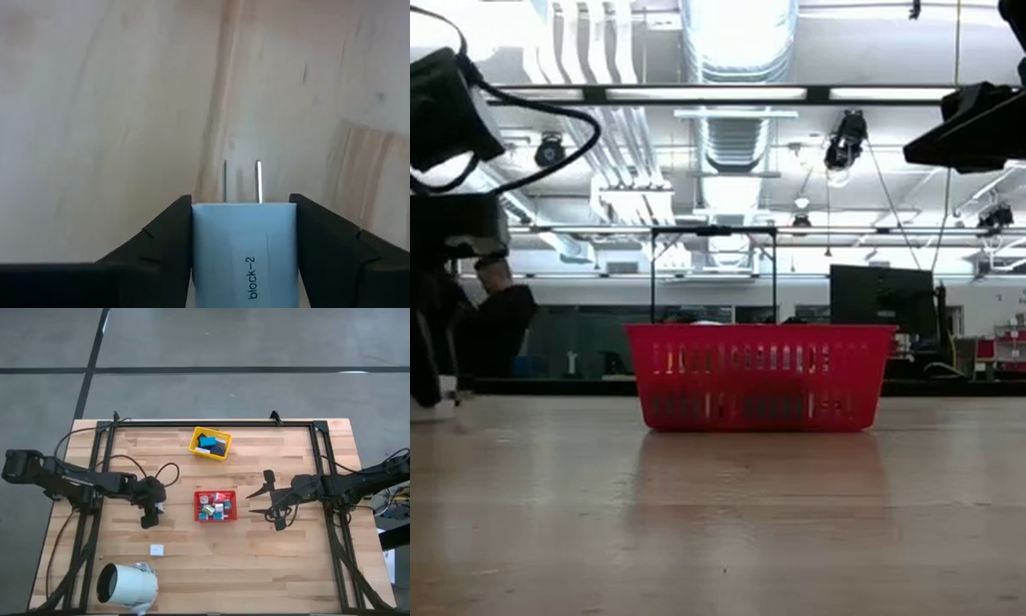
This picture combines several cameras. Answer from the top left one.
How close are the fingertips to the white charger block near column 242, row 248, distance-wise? 23 mm, roughly.
